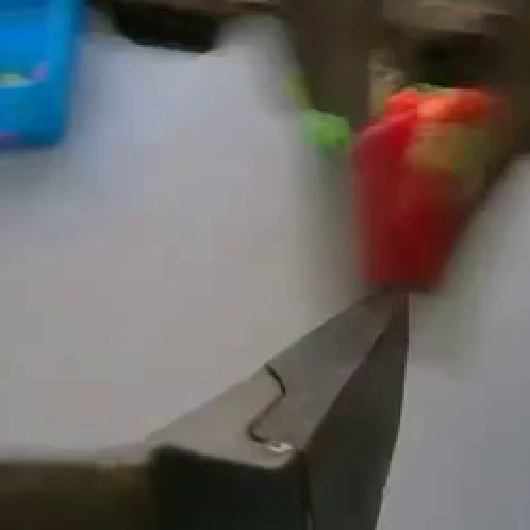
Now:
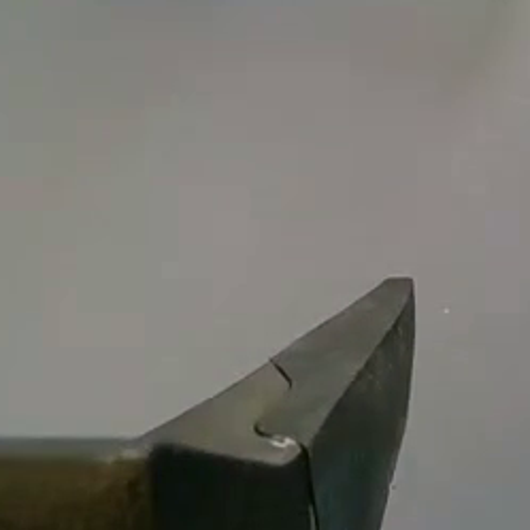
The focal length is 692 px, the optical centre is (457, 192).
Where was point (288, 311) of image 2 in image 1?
out of view
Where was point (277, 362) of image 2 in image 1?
on the gripper
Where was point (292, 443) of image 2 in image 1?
on the gripper
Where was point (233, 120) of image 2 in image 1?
hidden
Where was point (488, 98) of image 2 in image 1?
hidden
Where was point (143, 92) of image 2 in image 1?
[89, 439]
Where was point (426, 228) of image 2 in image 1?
out of view
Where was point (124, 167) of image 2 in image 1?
hidden
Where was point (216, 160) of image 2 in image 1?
hidden
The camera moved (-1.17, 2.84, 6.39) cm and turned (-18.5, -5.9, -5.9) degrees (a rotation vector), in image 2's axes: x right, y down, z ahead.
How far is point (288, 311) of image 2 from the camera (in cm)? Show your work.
In image 1: out of view, so can't triangulate
Estimated depth ≈ 23.9 cm
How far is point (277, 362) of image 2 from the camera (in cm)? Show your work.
In image 1: it moves with the camera, so can't triangulate
Estimated depth ≈ 7.7 cm
